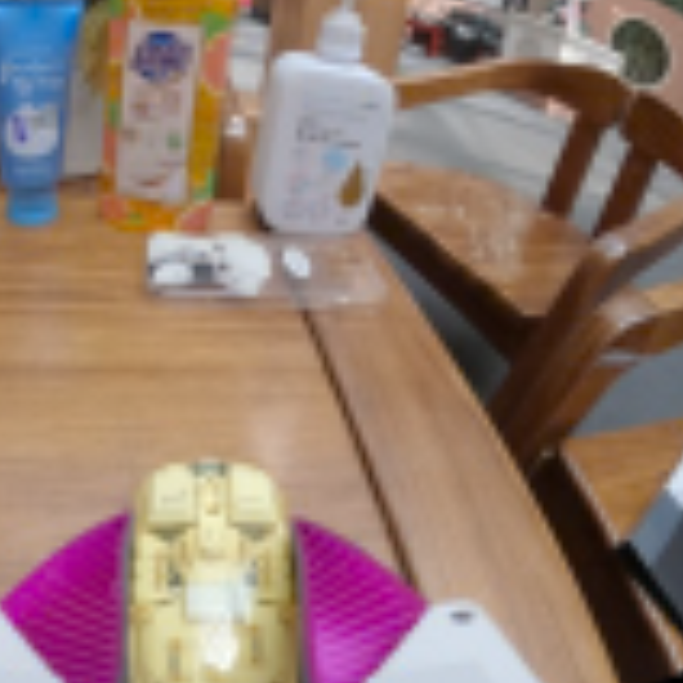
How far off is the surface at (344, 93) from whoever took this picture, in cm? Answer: 34.9cm
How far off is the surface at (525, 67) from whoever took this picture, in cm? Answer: 118.4cm
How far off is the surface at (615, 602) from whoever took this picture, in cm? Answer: 45.3cm
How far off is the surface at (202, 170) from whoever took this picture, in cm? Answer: 35.6cm
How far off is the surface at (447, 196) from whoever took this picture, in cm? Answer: 107.5cm
